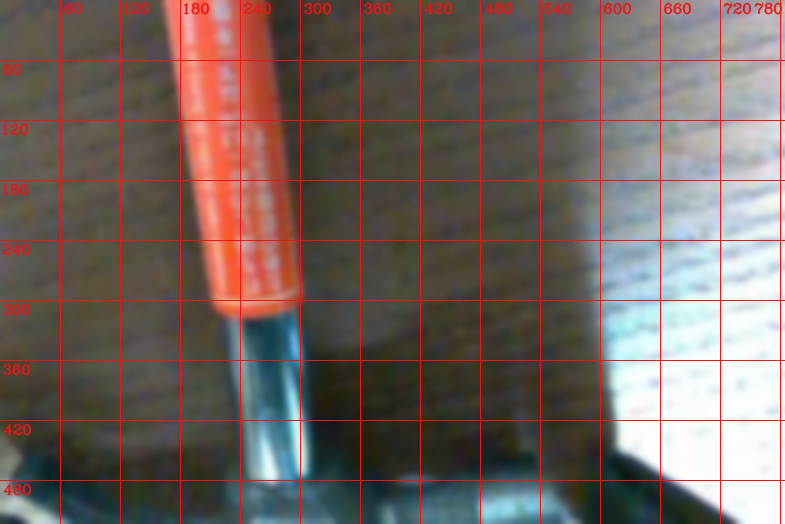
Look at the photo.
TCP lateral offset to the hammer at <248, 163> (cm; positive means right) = -0.3
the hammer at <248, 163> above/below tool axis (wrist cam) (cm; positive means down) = -4.6
